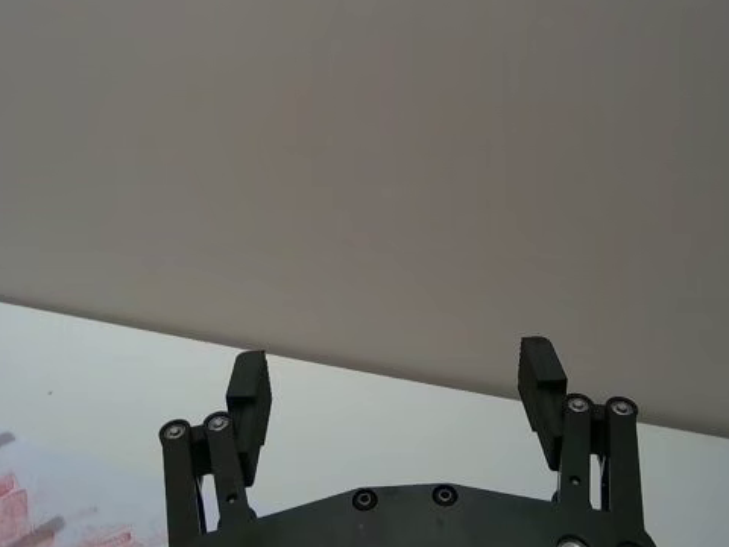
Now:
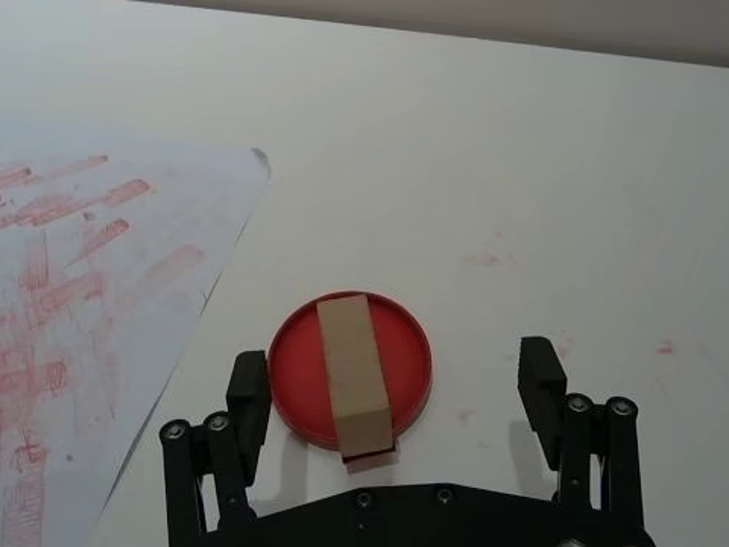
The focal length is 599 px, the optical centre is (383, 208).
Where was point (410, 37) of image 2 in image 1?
[482, 387]
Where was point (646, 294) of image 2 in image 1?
out of view
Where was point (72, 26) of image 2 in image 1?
[181, 354]
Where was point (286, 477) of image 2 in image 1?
out of view
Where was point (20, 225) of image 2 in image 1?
out of view
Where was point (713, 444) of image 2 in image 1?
out of view
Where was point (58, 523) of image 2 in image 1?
out of view
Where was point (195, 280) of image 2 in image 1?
out of view
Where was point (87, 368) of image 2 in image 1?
out of view
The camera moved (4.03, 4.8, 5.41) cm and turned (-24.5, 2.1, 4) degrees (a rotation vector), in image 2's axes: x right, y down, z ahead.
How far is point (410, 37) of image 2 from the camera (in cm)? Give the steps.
Same point in image 1: (482, 387)
Lens distortion: small
Without the rotation = (482, 387) rotated by (24.5, -2.1, -4) degrees = (460, 119)
Disparity in y = 119 - 37 = 82 px
Pixels from centre = 119 - 208 = -89 px
Depth = (focal length * move down - pixels from centre * move ahead) / disparity = (599 * 4.8 - (-89) * 5.41) / 82 = (2875.2 - (-481.49)) / 82 = 3356.69 / 82 = 40.9 cm
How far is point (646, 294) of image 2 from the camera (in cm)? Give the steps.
Same point in image 1: out of view, so can't triangulate
Depth ~ 28.5 cm
